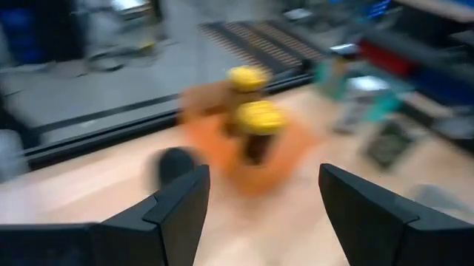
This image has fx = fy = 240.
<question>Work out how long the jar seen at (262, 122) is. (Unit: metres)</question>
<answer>approx. 0.063 m</answer>
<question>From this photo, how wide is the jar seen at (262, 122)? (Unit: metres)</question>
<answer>approx. 0.043 m</answer>
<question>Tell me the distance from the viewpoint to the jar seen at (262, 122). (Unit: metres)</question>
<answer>approx. 0.271 m</answer>
